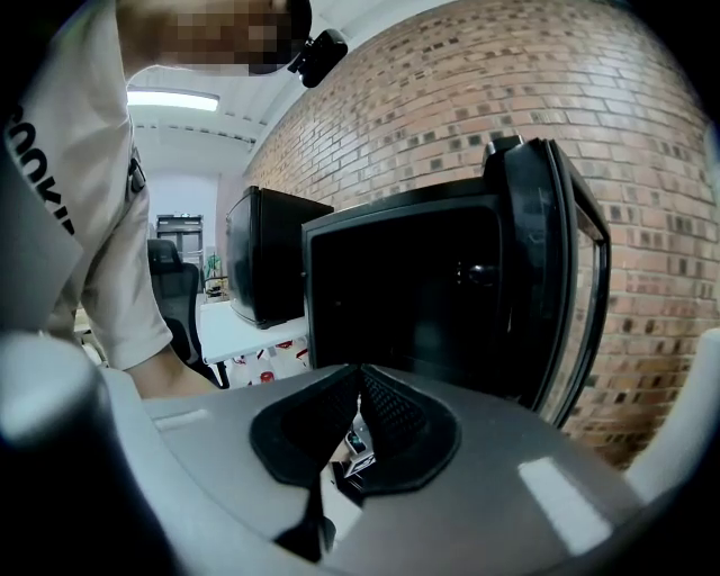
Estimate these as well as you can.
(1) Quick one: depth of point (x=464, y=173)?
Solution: Depth: 40.8 cm.
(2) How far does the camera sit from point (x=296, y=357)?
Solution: Roughly 83.2 cm.
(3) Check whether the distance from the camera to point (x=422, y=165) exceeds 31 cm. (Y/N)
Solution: Y
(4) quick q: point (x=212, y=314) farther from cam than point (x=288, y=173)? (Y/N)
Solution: N
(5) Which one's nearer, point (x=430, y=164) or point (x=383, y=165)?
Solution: The closer one is point (x=430, y=164).
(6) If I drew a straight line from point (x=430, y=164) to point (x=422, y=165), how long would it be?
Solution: Looks like 2.8 cm.
